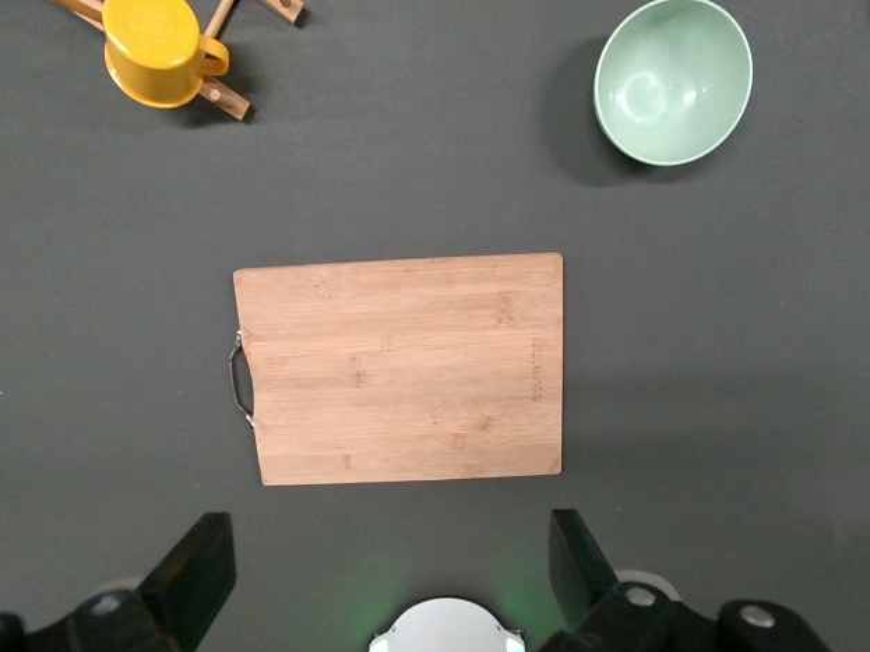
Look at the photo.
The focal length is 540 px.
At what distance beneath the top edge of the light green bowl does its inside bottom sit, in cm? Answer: 5cm
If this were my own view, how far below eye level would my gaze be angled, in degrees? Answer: 79 degrees
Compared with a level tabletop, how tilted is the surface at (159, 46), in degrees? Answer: 23 degrees
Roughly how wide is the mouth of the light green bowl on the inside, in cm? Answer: 13cm
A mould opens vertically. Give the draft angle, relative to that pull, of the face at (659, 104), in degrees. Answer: 85 degrees
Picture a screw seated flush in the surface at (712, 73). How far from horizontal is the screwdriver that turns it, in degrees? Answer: 37 degrees
